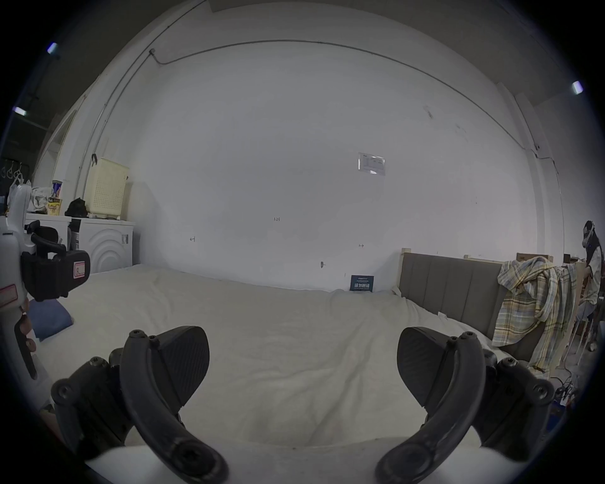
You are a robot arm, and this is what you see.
From the lens, point column 383, row 235 is about 4.1ft away.
The straight-line distance between point column 177, row 188 and point column 426, row 133 is 7.6ft.
In this image, the depth of point column 177, row 188 is roughly 3.9ft.
Seen from the camera, point column 283, row 116 lies at a depth of 4.0ft.
The range from the camera to point column 438, row 231 is 4.1ft.
